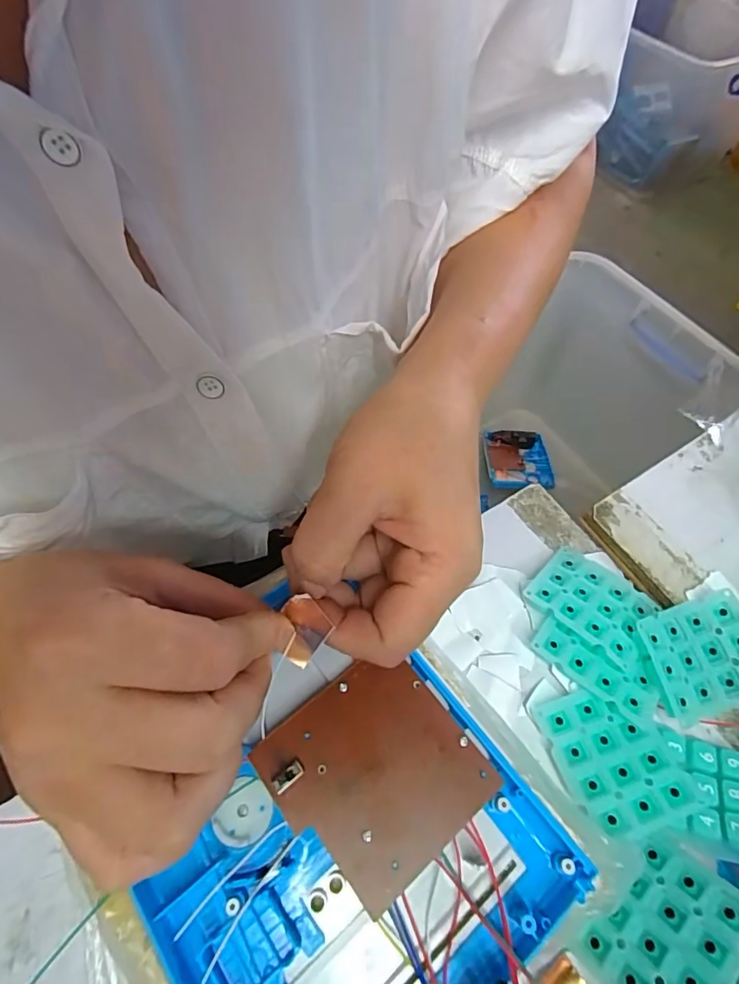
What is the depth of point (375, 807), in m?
0.200
